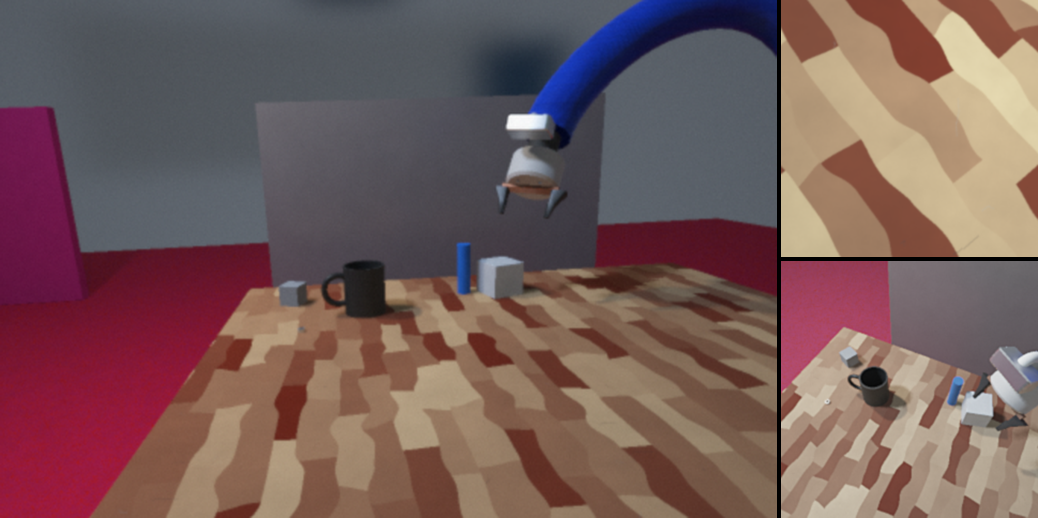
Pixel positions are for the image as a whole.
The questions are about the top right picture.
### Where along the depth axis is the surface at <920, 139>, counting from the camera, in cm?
Approximately 27.8 centimetres.

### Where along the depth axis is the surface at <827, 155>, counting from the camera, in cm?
Approximately 27.3 centimetres.

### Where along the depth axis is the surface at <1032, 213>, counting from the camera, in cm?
Approximately 26.3 centimetres.

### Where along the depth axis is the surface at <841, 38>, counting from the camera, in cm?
Approximately 30.3 centimetres.

